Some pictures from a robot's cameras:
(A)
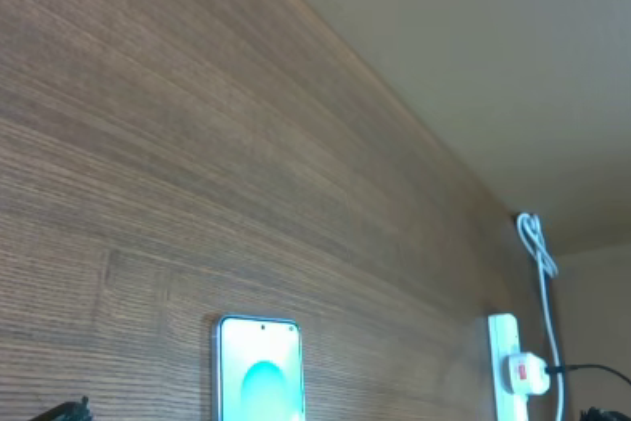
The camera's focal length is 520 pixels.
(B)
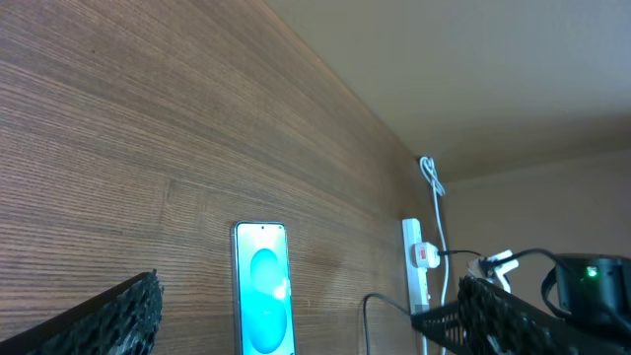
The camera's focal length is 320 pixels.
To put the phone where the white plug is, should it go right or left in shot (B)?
right
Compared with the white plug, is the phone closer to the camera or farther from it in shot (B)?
closer
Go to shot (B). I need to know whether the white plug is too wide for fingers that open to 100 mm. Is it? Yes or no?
no
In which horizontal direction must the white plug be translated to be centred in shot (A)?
left
